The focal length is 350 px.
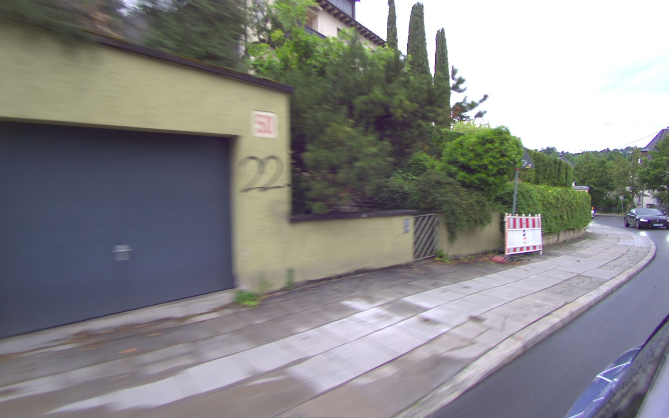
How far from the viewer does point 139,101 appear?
389 centimetres

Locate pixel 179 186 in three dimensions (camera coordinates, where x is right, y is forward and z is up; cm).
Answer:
(-195, 449, 23)

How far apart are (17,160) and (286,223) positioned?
10.2ft

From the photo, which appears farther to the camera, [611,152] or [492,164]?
[611,152]

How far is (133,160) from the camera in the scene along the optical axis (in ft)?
13.6

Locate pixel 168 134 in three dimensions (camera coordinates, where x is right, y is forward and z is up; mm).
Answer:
(-2042, 4372, 852)

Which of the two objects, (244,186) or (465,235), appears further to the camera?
(465,235)

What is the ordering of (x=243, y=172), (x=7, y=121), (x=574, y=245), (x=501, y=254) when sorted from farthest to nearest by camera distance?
(x=574, y=245) > (x=501, y=254) > (x=243, y=172) > (x=7, y=121)

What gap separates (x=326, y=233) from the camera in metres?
5.67

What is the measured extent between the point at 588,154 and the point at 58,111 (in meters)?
65.7

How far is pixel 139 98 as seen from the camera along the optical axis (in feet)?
12.7

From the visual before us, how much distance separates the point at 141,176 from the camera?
4.20m

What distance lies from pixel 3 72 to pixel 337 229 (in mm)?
4369

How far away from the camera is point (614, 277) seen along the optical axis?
679 cm

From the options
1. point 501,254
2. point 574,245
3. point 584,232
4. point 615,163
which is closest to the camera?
point 501,254

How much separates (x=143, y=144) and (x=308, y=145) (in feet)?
6.90

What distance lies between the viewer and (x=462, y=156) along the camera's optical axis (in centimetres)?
828

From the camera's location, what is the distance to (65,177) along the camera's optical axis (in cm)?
375

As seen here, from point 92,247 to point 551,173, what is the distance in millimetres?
15403

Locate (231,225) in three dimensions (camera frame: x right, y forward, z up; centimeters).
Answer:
(-142, 495, -28)

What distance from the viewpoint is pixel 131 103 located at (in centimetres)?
383

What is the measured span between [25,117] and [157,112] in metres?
1.18

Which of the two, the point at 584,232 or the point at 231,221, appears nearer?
the point at 231,221
